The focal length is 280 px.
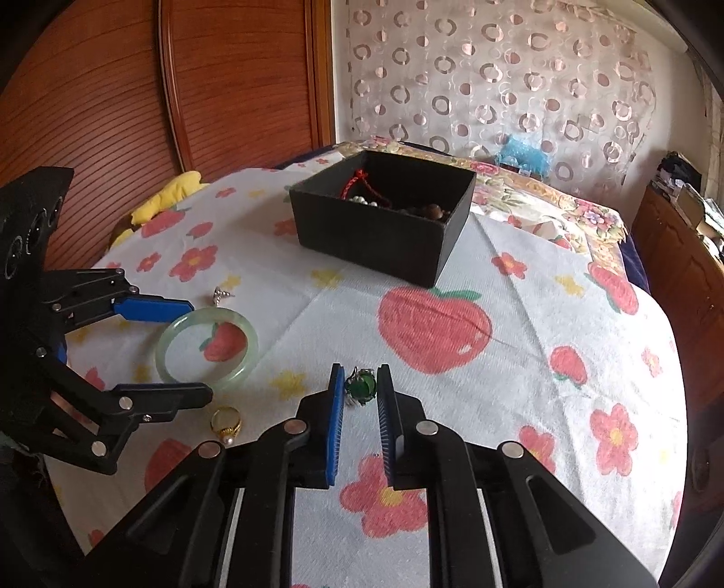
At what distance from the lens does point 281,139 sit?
3.367 ft

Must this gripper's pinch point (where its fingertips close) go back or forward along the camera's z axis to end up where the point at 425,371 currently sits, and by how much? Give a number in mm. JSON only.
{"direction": "forward", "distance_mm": 29}

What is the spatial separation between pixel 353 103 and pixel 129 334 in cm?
232.8

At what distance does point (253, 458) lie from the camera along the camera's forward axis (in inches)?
2.48

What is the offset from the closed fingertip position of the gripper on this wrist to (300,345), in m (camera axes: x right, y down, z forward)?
(-0.040, -0.011, 0.044)

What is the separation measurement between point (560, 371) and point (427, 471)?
142 millimetres

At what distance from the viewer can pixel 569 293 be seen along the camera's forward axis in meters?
0.200

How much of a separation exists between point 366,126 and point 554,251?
2180 millimetres

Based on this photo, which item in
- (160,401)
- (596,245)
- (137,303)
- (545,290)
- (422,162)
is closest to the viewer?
(160,401)

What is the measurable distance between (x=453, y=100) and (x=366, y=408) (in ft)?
6.826

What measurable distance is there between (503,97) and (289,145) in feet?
4.750

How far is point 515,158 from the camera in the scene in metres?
1.483

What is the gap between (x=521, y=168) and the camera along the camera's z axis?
1443mm

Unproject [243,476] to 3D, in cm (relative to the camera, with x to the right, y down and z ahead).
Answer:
(-3.4, 4.9, 6.4)

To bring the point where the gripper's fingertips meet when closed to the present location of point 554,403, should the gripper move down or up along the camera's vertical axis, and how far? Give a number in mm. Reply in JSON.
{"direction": "down", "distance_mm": 25}

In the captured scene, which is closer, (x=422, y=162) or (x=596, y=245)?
(x=422, y=162)

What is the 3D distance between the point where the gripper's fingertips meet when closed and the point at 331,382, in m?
0.028

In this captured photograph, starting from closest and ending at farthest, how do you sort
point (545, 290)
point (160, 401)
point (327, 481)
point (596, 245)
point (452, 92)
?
point (327, 481)
point (160, 401)
point (545, 290)
point (596, 245)
point (452, 92)

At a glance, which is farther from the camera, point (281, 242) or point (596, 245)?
point (596, 245)

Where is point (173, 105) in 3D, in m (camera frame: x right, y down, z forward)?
(-0.576, -0.612, 0.536)

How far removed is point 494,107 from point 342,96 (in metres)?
1.194

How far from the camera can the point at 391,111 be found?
68.65 inches

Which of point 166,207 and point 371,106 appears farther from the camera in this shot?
point 371,106

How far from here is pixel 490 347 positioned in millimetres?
167

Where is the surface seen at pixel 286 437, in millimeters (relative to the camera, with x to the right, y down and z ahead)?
(-22, 39, 73)

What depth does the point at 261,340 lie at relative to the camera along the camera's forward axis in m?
0.176

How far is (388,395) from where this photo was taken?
0.099m
